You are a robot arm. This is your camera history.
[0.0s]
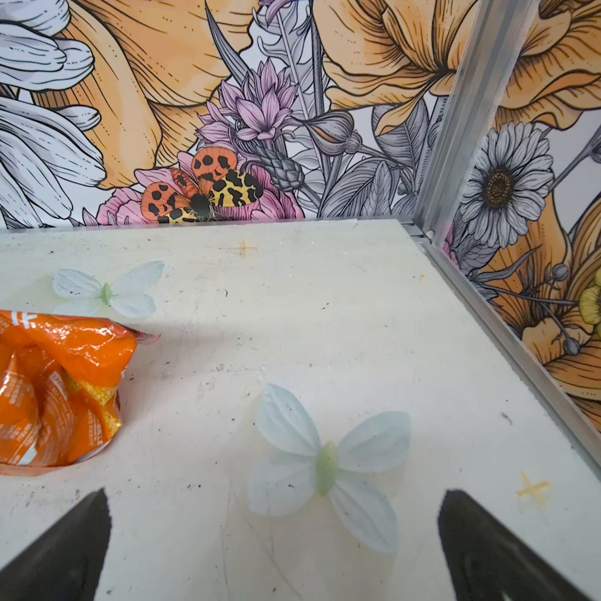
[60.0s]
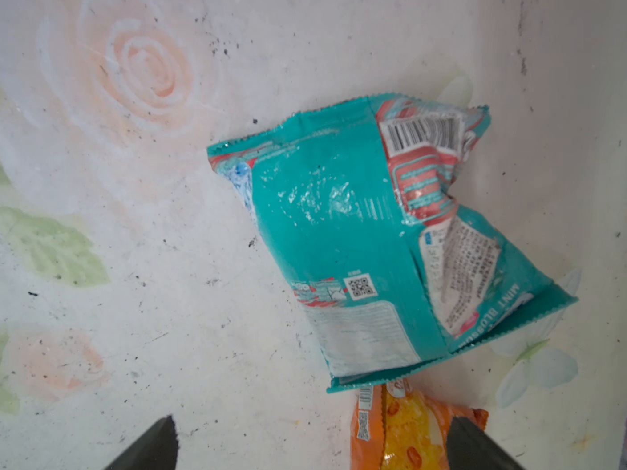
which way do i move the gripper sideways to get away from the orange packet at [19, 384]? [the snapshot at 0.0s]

Right

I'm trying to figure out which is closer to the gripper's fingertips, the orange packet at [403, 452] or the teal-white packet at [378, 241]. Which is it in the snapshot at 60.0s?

The teal-white packet

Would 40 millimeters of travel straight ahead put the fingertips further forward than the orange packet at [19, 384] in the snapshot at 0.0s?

No

